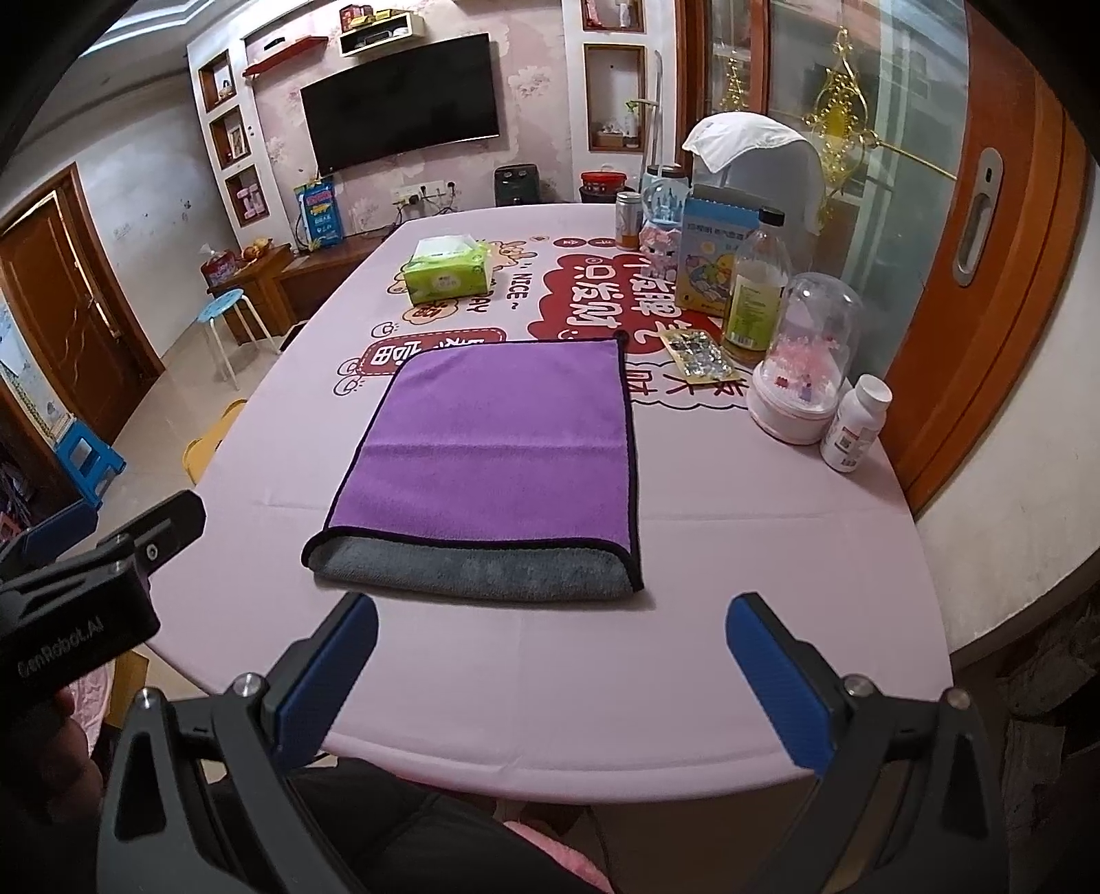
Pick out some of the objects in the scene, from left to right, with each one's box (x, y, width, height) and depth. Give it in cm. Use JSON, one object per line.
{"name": "blue plastic stool", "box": [197, 288, 81, 103], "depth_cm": 162.9}
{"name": "blue cardboard box", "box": [295, 177, 49, 74], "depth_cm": 188.6}
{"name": "purple towel", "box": [302, 338, 340, 263], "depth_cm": 40.4}
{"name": "green tissue box", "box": [404, 236, 88, 69], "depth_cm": 59.4}
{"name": "black speaker", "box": [494, 164, 47, 43], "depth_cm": 173.0}
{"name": "beverage can", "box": [615, 190, 28, 60], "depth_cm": 65.8}
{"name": "blue cardboard box", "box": [676, 185, 86, 133], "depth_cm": 45.6}
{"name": "white cloth", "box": [683, 112, 141, 122], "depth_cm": 46.3}
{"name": "glass bottle", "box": [722, 208, 70, 159], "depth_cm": 39.9}
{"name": "white pill bottle", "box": [820, 375, 72, 98], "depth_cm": 32.8}

